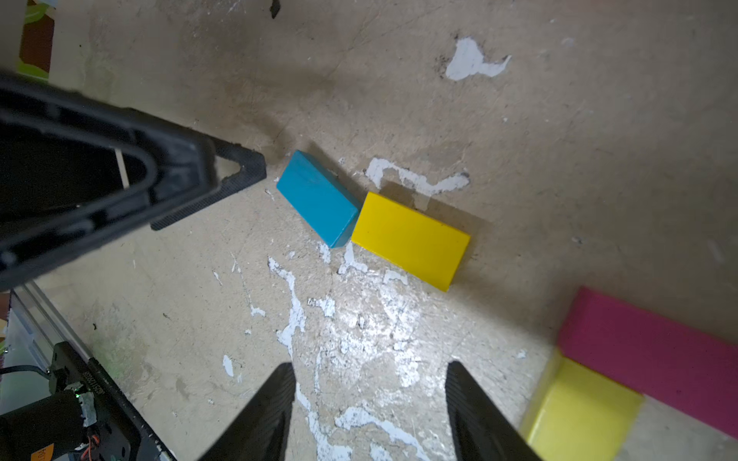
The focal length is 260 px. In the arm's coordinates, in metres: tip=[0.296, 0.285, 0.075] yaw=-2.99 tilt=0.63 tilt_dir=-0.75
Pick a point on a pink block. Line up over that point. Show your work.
Pink block: at (675, 363)
Where the gripper would land: (413, 322)
Offset right in the picture ≈ 0.104 m
Offset up in the picture ≈ 0.004 m
Picture right, in the arm's axes = (cos(yaw), sin(yaw)) = (cos(-2.99), sin(-2.99)) = (-0.989, -0.151)
Picture up, in the arm's axes = (-sin(yaw), cos(yaw)) = (0.151, -0.989)
Move = offset right × picture right + offset up × picture up = 0.104 × (-0.989, -0.151) + 0.004 × (0.151, -0.989) = (-0.102, -0.020) m
Goal = tip + move = (0.296, 0.285) + (-0.102, -0.020) = (0.194, 0.265) m
Length of the move = √((-0.102)² + (-0.020)²) = 0.104 m
Already lined up (within 0.02 m)? 0.104 ≥ 0.02, so no
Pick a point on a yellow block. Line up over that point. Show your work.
Yellow block: at (413, 241)
Where the gripper would land: (413, 322)
Offset right in the picture ≈ 0.004 m
Offset up in the picture ≈ 0.046 m
Picture right, in the arm's axes = (cos(yaw), sin(yaw)) = (cos(-2.99), sin(-2.99)) = (-0.989, -0.151)
Picture up, in the arm's axes = (-sin(yaw), cos(yaw)) = (0.151, -0.989)
Move = offset right × picture right + offset up × picture up = 0.004 × (-0.989, -0.151) + 0.046 × (0.151, -0.989) = (0.003, -0.046) m
Goal = tip + move = (0.296, 0.285) + (0.003, -0.046) = (0.299, 0.239) m
Length of the move = √(0.003² + (-0.046)²) = 0.046 m
Already lined up (within 0.02 m)? 0.046 ≥ 0.02, so no
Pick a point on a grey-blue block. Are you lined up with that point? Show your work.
Grey-blue block: at (308, 186)
Where the gripper would land: (413, 322)
Offset right in the picture ≈ -0.065 m
Offset up in the picture ≈ 0.078 m
Picture right, in the arm's axes = (cos(yaw), sin(yaw)) = (cos(-2.99), sin(-2.99)) = (-0.989, -0.151)
Picture up, in the arm's axes = (-sin(yaw), cos(yaw)) = (0.151, -0.989)
Move = offset right × picture right + offset up × picture up = -0.065 × (-0.989, -0.151) + 0.078 × (0.151, -0.989) = (0.076, -0.067) m
Goal = tip + move = (0.296, 0.285) + (0.076, -0.067) = (0.372, 0.218) m
Length of the move = √(0.076² + (-0.067)²) = 0.101 m
Lined up (within 0.02 m)? 0.101 ≥ 0.02, so no
